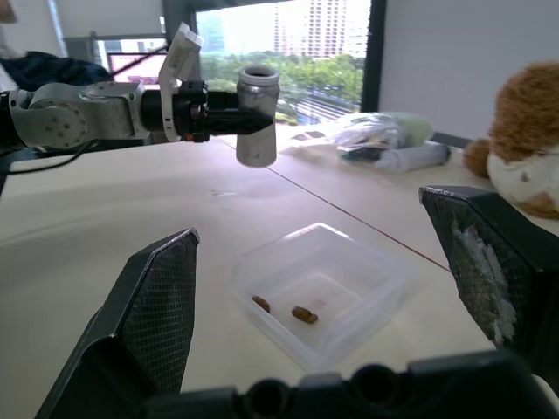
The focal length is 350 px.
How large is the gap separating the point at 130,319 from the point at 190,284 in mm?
29

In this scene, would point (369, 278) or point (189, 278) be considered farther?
point (369, 278)

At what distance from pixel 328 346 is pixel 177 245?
0.176m

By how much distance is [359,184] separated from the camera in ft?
1.744

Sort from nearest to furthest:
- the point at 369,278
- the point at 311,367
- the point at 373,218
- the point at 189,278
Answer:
the point at 189,278 < the point at 311,367 < the point at 369,278 < the point at 373,218

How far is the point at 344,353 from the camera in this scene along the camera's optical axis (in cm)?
22.9

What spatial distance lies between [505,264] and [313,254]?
0.269 m

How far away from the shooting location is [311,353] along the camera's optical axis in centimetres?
22.5

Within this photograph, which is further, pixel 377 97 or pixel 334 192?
pixel 377 97

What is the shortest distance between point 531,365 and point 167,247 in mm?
77

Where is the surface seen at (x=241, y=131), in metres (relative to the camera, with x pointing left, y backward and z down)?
(0.037, -0.374, -0.084)

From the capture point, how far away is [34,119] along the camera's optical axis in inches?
12.63

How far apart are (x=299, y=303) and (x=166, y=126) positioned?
8.43 inches

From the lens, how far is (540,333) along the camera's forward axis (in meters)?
0.059

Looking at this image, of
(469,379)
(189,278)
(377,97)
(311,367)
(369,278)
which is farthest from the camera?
(377,97)

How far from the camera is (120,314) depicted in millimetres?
62

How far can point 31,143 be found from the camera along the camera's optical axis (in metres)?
0.333

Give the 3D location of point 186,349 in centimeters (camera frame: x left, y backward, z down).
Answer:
(2.1, -7.9, 3.2)

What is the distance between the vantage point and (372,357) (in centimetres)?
22.7

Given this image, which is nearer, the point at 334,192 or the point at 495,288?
the point at 495,288

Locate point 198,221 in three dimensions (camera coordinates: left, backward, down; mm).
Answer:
(83, -373, 13)

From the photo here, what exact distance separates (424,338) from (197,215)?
254mm

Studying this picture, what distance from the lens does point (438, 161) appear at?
58.4cm
